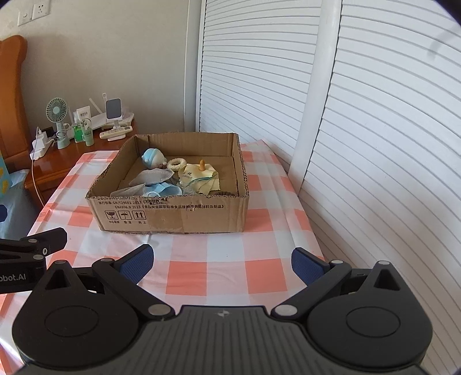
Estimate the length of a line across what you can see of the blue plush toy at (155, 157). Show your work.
Actual size ≈ 5.1 cm
Edges: (141, 159), (165, 157)
Size in the image = √((165 - 141)² + (159 - 157)²) = 24 px
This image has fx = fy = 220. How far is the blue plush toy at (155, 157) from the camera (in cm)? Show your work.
Distance from the camera = focal length × actual size / size in the image = 220 × 5.1 / 24 = 46.8 cm
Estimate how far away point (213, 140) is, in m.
0.501
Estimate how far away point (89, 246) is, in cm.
30.8
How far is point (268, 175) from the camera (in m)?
0.486
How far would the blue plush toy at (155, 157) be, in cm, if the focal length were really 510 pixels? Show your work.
Distance from the camera = focal length × actual size / size in the image = 510 × 5.1 / 24 = 108.4 cm
